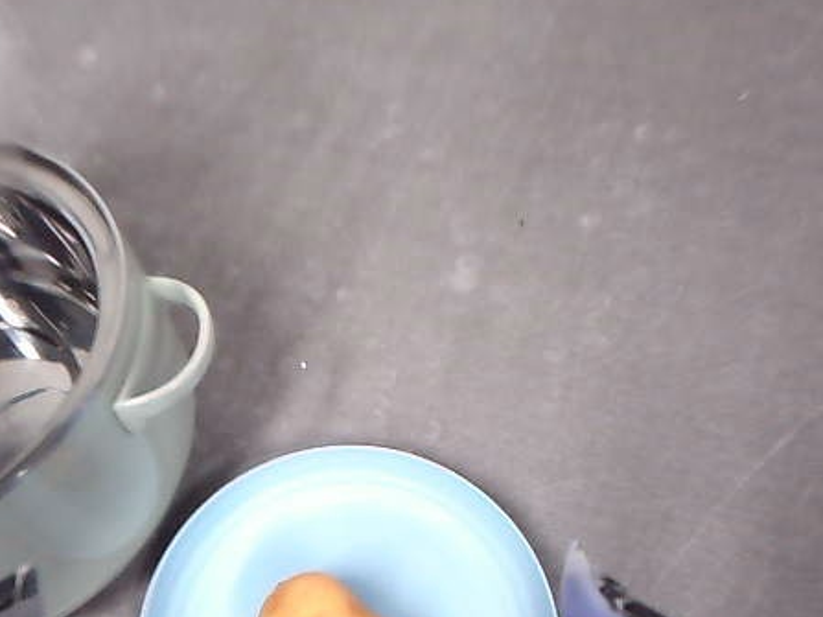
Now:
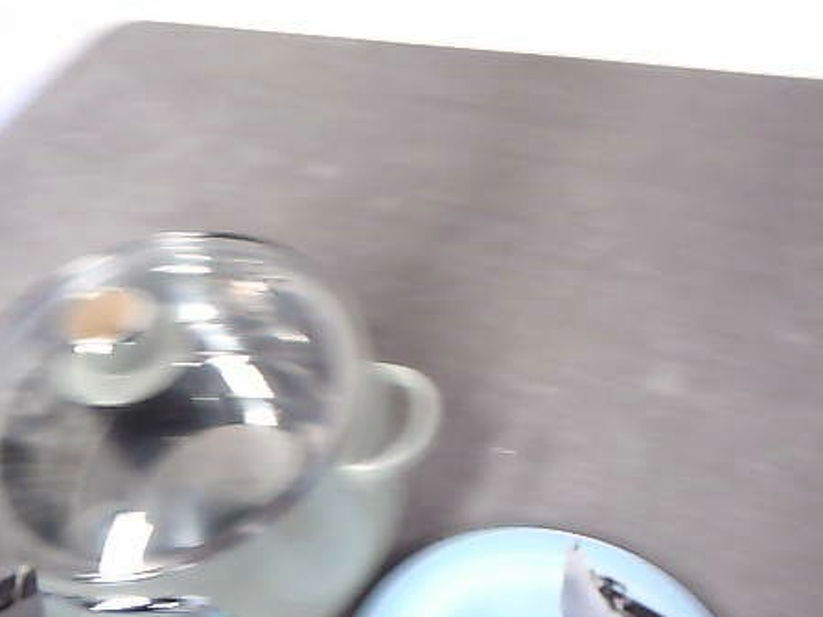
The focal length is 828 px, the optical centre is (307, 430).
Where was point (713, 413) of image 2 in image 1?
[507, 305]
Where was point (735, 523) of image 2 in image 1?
[532, 418]
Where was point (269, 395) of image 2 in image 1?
[33, 323]
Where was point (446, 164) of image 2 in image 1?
[223, 46]
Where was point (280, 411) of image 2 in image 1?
[50, 340]
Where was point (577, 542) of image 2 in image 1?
[377, 455]
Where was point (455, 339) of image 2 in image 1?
[244, 244]
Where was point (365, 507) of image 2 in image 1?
[143, 444]
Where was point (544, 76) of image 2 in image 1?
out of view
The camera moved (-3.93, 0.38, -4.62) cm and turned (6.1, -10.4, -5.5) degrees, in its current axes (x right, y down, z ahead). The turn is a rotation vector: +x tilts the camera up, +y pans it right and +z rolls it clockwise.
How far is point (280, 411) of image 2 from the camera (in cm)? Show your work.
Same point in image 1: (50, 340)
Lens distortion: small
Without the rotation = (50, 340) rotated by (-6.1, 10.4, 5.5) degrees = (214, 414)
Shift in x = 214 - 280 = -66 px
Pixels from centre = 214 - 307 = -93 px
Depth = (focal length * move right - pixels from centre * move ahead) / shift = (828 * (-3.93) - (-93) * (-4.62)) / (-66) = (-3254.04 - 429.66) / (-66) = -3683.7 / (-66) = 55.8 cm
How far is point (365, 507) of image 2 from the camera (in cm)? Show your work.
Same point in image 1: (143, 444)
Lens distortion: small
Without the rotation = (143, 444) rotated by (-6.1, 10.4, 5.5) degrees = (290, 523)
Shift in x = 290 - 365 = -75 px
Pixels from centre = 290 - 307 = -17 px
Depth = (focal length * move right - pixels from centre * move ahead) / shift = (828 * (-3.93) - (-17) * (-4.62)) / (-75) = (-3254.04 - 78.54) / (-75) = -3332.58 / (-75) = 44.4 cm
